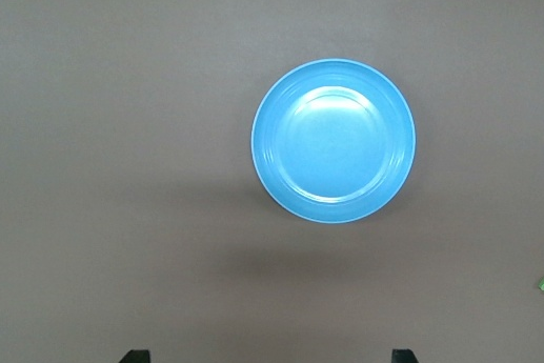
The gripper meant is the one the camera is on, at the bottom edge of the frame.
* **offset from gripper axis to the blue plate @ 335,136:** Right: 5.6 centimetres, up: 11.7 centimetres.
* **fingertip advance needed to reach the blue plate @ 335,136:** 35.6 centimetres.
